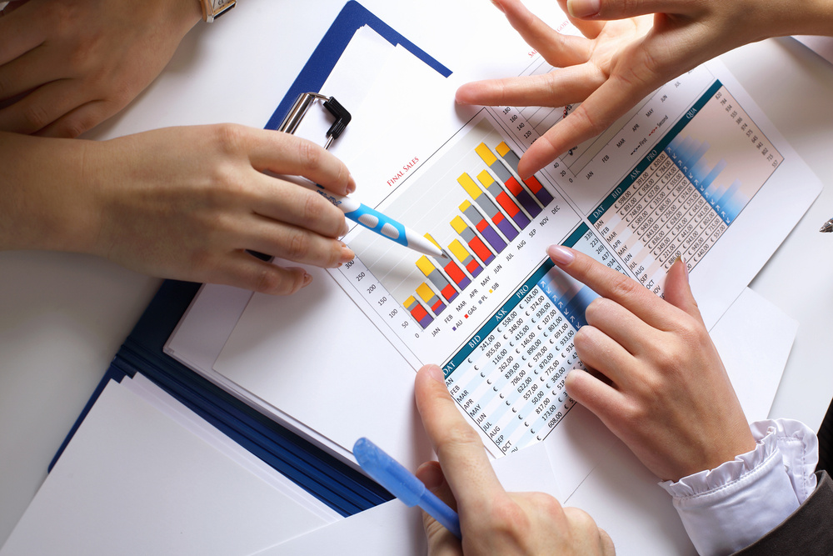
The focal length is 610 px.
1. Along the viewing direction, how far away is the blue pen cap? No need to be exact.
36 centimetres
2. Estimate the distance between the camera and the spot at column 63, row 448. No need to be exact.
42 centimetres
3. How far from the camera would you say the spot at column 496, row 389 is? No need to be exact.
45 centimetres
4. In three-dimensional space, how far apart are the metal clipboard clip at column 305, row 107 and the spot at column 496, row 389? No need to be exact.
25 centimetres
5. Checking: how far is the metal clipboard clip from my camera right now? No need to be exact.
45 centimetres
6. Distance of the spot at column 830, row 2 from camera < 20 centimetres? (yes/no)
no
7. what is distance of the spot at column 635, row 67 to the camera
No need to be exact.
47 centimetres
